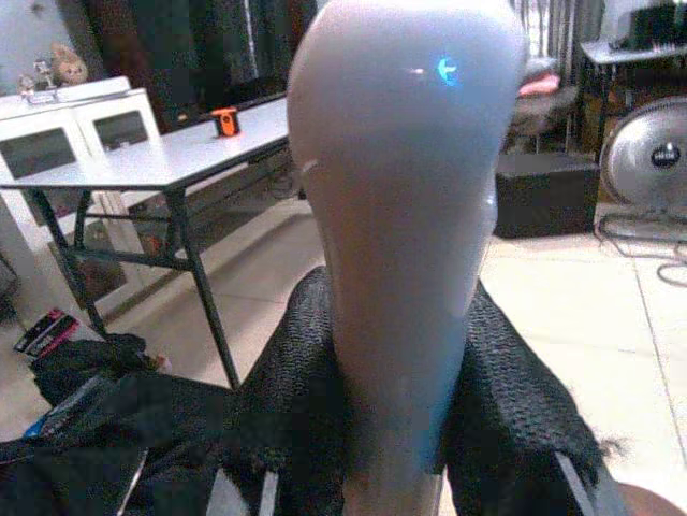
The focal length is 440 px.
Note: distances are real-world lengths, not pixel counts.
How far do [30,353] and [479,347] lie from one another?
1246mm

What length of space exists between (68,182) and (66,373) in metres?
0.449

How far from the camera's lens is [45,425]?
909mm

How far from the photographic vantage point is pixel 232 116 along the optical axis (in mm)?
1323

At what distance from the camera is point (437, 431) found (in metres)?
0.066

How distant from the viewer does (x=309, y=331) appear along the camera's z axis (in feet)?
0.219

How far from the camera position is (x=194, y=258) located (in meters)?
1.003

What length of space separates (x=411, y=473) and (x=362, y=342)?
0.026 m

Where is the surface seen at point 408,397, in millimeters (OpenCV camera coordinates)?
(9, 19, 62)

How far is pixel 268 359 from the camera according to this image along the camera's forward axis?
66 mm

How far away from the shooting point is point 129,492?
675mm

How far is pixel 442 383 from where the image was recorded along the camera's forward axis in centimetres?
6.2

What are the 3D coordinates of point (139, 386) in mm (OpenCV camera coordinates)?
(-470, 288, 992)

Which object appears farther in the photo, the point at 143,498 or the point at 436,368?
the point at 143,498

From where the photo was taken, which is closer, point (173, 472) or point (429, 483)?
point (429, 483)

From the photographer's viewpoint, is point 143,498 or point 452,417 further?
point 143,498

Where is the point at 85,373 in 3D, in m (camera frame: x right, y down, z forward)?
(-0.607, 0.265, 1.017)

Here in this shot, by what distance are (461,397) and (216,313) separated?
1.079 metres

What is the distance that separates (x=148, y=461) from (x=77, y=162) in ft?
3.234

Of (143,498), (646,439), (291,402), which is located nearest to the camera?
(291,402)

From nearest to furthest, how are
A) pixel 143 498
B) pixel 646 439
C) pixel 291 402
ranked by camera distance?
pixel 291 402 → pixel 143 498 → pixel 646 439

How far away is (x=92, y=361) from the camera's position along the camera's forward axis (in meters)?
1.029
